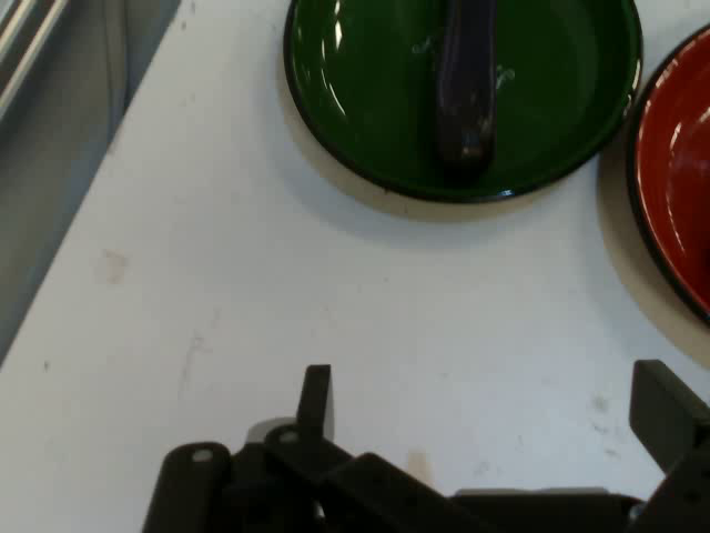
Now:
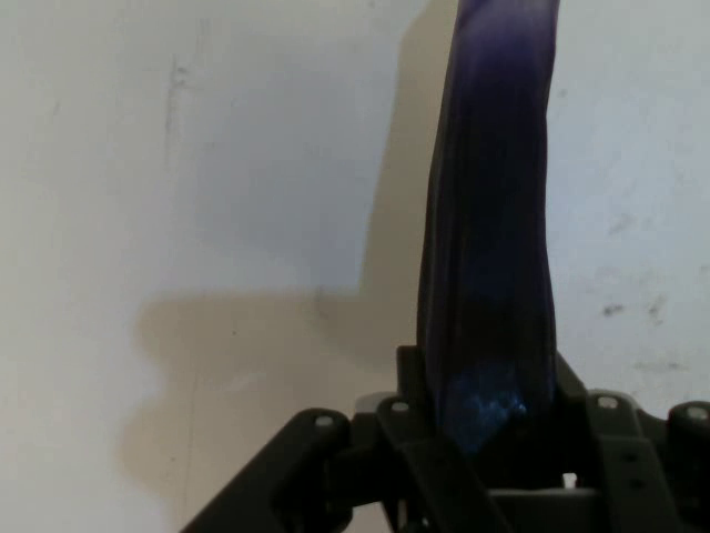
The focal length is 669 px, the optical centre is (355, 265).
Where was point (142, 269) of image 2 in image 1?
[145, 472]
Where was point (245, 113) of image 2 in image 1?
[234, 367]
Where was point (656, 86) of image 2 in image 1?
[505, 372]
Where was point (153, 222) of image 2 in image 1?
[159, 438]
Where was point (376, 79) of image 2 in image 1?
[324, 351]
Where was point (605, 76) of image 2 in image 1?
[472, 362]
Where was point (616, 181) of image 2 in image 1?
[479, 434]
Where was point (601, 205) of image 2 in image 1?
[469, 451]
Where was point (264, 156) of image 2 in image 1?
[243, 397]
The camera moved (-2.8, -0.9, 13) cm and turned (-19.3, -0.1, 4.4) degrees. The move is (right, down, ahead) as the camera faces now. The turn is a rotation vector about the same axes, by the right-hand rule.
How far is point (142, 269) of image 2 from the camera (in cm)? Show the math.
In image 1: (145, 472)
Lens distortion: small
Without the rotation = (145, 472) rotated by (19.3, 0.1, -4.4) degrees = (164, 255)
Parallax in x = 164 - 142 = 22 px
Pixels from centre = 164 - 355 = -191 px
Depth = (focal length * move right - pixels from centre * move ahead) / parallax = (669 * (-2.8) - (-191) * 13) / 22 = (-1873.2 - (-2483)) / 22 = 609.8 / 22 = 27.7 cm
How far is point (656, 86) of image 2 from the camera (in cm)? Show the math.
In image 1: (505, 372)
Lens distortion: small
Without the rotation = (505, 372) rotated by (19.3, 0.1, -4.4) degrees = (506, 133)
Parallax in x = 506 - 656 = -150 px
Pixels from centre = 506 - 355 = 151 px
Depth = (focal length * move right - pixels from centre * move ahead) / parallax = (669 * (-2.8) - 151 * 13) / (-150) = (-1873.2 - 1963) / (-150) = -3836.2 / (-150) = 25.6 cm
